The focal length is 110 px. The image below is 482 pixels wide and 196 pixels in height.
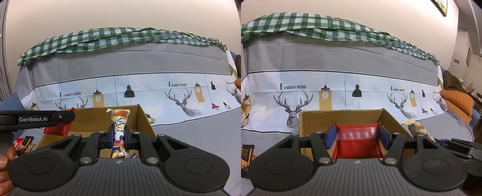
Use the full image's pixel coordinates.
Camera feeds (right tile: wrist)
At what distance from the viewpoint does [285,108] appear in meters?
0.427

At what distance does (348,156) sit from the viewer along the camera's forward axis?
0.130 meters

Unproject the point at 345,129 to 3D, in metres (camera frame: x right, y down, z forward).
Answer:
(-0.017, 0.038, 0.143)

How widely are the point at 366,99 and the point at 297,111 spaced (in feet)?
1.170

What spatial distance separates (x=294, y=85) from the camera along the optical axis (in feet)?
1.452

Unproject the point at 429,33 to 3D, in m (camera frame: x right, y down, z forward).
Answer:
(0.777, -0.729, 0.873)

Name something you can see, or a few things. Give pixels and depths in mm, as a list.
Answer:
- flat red packet [358,143]: 136 mm

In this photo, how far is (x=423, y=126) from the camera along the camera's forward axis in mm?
586

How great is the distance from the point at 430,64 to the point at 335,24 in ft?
3.043

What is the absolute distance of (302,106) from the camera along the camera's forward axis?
463mm

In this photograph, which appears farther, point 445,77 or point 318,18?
point 445,77

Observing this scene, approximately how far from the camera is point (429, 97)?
0.887m

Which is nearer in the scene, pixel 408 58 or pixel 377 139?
pixel 377 139

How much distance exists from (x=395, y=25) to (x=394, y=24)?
0.036ft

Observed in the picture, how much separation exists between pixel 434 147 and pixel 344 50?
1.737ft

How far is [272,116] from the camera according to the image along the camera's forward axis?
1.196 feet

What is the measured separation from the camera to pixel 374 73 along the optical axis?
616 mm

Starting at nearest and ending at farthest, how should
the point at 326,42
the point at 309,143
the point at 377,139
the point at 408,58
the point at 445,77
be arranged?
the point at 309,143 < the point at 377,139 < the point at 326,42 < the point at 408,58 < the point at 445,77
